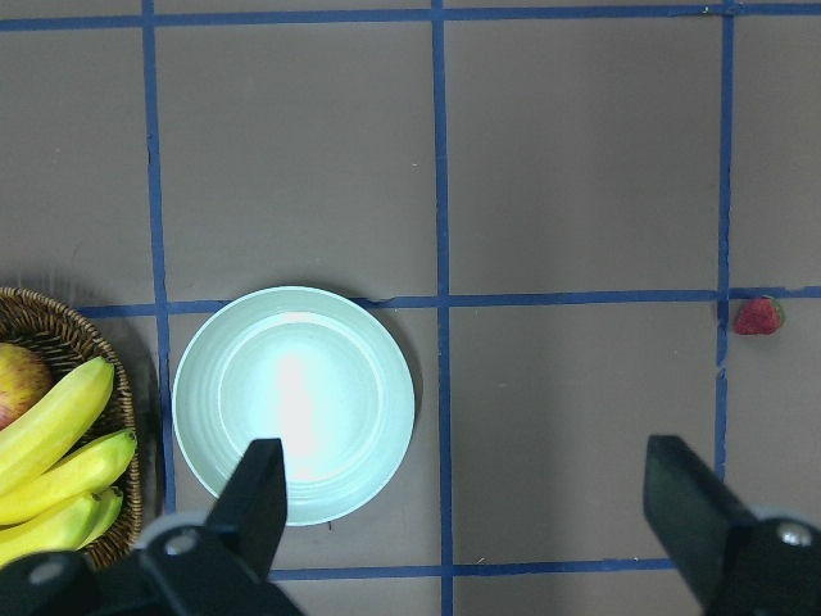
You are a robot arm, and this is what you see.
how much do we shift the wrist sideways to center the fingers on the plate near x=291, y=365 12.9 cm left
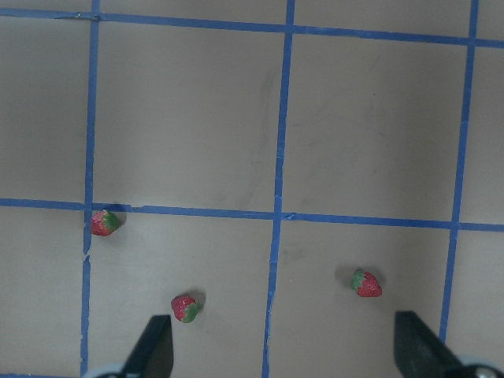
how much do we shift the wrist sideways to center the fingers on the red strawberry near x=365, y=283 12.4 cm right
